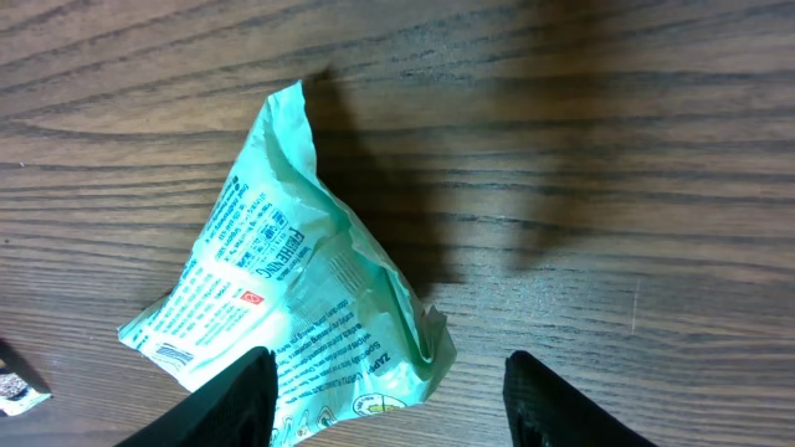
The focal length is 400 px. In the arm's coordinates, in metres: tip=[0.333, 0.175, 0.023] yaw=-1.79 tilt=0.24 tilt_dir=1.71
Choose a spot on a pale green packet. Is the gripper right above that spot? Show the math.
Pale green packet: at (293, 287)
Spot straight below the gripper: (394, 366)
Offset right in the picture ≈ -0.027 m
Offset up in the picture ≈ 0.014 m
Picture right, in the arm's axes = (cos(yaw), sin(yaw)) = (cos(-1.79), sin(-1.79)) = (-0.217, -0.976)
Picture up, in the arm's axes = (-sin(yaw), cos(yaw)) = (0.976, -0.217)
Move = offset right × picture right + offset up × picture up = -0.027 × (-0.217, -0.976) + 0.014 × (0.976, -0.217) = (0.020, 0.023) m
Target = tip + move = (0.333, 0.175) + (0.020, 0.023) = (0.353, 0.198) m
Distance to move = √(0.020² + 0.023²) = 0.030 m
Lined up (within 0.02 m)? 0.030 ≥ 0.02, so no
